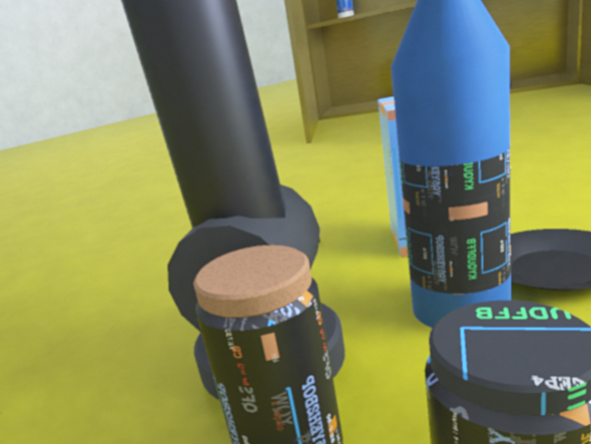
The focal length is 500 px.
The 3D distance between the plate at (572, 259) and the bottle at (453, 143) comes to twenty-four centimetres.
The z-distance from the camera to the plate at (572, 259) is fifty-five centimetres.
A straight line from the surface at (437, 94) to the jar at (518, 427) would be twenty-six centimetres long.
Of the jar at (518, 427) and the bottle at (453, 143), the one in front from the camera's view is the jar.
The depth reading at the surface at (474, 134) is forty centimetres.
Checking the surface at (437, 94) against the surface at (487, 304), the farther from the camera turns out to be the surface at (437, 94).
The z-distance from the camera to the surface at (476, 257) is forty-three centimetres.
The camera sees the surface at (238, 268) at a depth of thirty-one centimetres.
